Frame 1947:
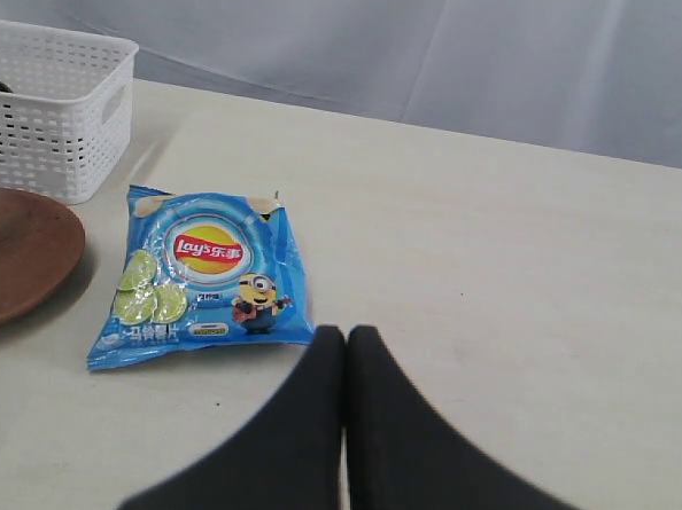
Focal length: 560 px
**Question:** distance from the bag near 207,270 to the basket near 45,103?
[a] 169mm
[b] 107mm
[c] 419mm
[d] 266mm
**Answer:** a

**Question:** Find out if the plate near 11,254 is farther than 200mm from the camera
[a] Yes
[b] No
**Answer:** a

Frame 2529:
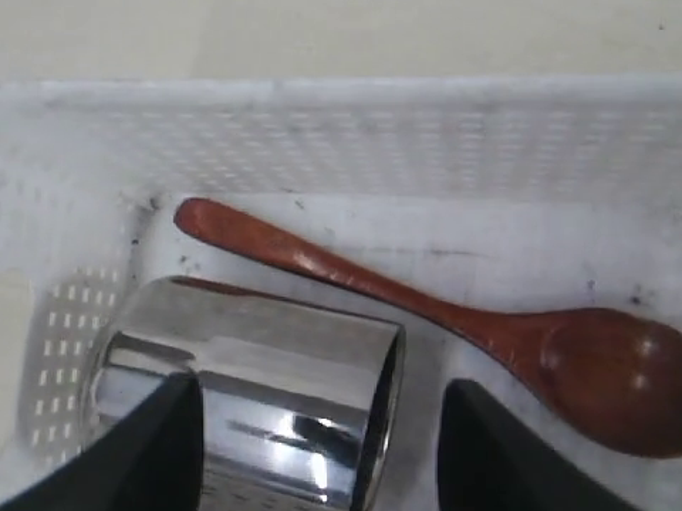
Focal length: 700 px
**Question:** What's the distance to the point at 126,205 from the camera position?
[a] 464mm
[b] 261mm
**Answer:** b

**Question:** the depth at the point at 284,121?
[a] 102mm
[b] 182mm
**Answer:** b

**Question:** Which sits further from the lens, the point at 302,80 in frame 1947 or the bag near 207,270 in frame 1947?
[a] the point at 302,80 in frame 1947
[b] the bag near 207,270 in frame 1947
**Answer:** a

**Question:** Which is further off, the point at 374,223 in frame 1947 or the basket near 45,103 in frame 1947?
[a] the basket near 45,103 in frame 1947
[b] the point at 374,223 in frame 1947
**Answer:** b

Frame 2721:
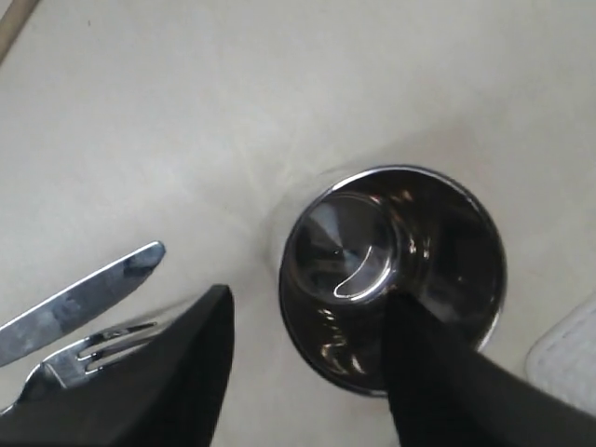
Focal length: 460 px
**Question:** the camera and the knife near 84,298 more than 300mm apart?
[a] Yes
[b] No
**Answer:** b

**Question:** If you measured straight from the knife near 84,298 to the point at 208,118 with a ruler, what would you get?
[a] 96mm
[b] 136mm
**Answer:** a

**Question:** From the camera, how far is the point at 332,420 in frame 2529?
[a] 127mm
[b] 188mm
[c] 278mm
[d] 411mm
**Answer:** b

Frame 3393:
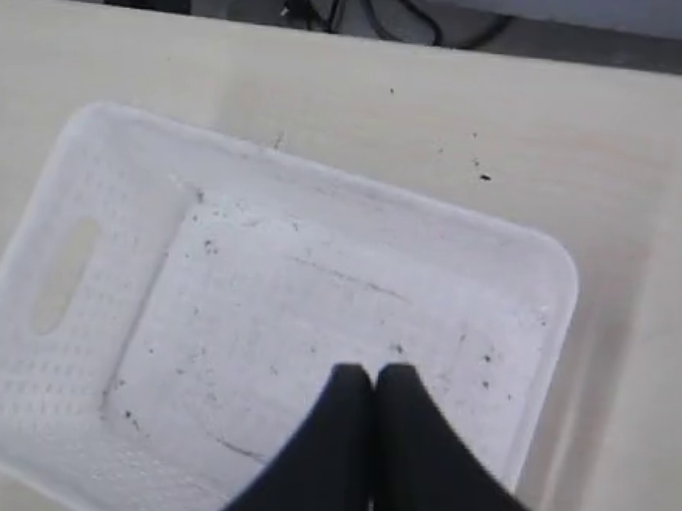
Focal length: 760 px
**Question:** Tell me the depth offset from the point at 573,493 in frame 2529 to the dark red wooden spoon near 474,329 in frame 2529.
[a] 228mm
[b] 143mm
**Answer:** b

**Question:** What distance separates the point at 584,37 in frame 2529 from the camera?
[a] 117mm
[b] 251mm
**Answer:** b

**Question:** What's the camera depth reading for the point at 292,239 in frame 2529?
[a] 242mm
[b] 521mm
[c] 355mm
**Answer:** a

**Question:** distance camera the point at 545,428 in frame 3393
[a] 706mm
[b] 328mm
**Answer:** b

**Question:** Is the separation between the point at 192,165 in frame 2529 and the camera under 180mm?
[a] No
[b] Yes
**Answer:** a

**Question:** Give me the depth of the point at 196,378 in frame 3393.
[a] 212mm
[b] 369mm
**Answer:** b

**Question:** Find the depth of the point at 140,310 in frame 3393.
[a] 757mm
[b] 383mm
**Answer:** b

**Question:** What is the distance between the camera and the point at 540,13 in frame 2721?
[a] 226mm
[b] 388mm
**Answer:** a

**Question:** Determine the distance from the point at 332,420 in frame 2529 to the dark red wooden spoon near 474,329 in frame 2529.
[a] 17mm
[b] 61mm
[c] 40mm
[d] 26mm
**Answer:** b

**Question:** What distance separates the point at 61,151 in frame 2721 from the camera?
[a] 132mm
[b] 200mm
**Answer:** b

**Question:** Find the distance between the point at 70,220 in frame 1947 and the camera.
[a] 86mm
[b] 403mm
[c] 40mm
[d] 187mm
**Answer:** b

